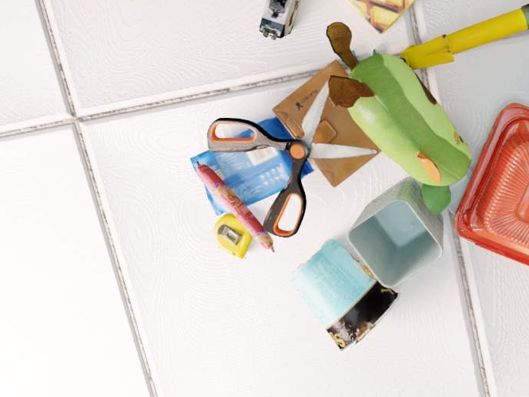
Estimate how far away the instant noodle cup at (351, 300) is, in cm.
93.1
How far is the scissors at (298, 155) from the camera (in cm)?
87.5
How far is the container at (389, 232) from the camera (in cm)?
88.5
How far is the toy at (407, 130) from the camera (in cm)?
80.5
